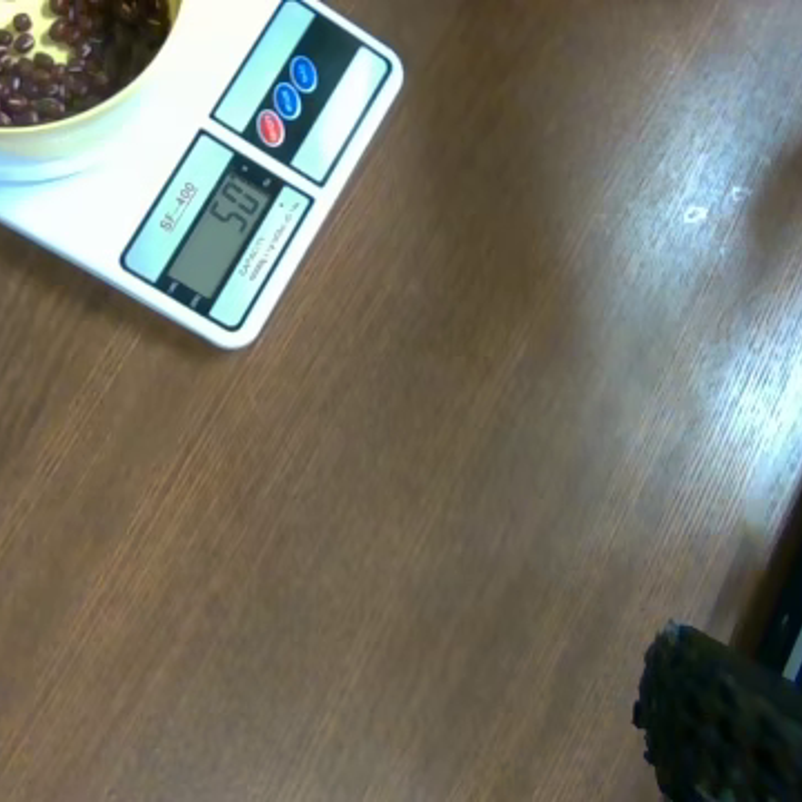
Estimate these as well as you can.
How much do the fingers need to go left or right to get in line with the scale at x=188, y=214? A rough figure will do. About 5 centimeters to the left.
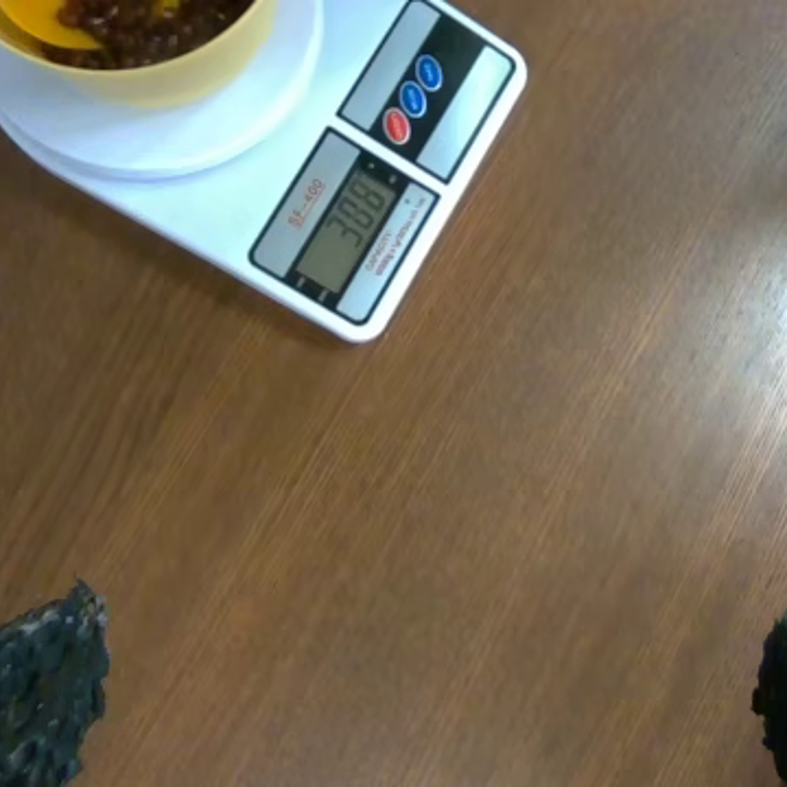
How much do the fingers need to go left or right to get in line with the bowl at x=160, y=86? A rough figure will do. About 10 centimeters to the left.
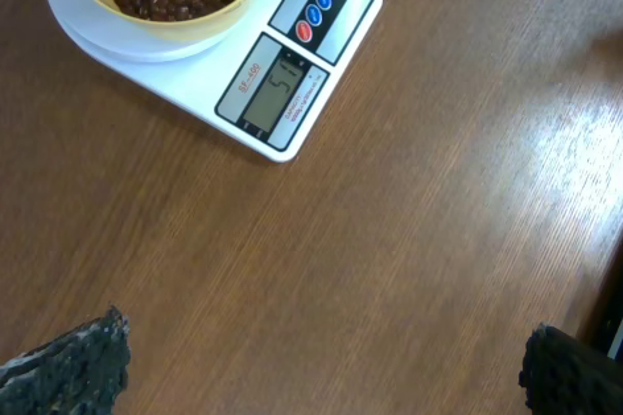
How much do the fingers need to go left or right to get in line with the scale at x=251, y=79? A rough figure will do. About 6 centimeters to the left.
